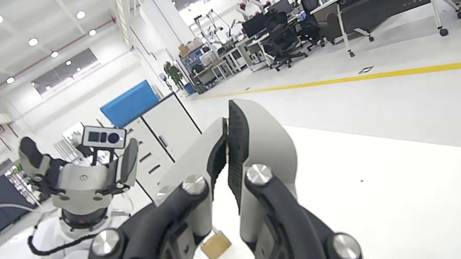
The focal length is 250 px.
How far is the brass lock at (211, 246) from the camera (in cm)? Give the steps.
Physical size ≈ 4.7 cm
Endpoints: (204, 253), (224, 234)
Size in the image = √((224 − 204)² + (253 − 234)²) = 28 px
Distance from the camera = focal length × physical size ÷ size in the image = 250 × 4.7 ÷ 28 = 42.0 cm
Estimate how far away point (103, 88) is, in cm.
671.3
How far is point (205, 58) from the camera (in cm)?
649.1
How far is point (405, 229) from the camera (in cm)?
28.3
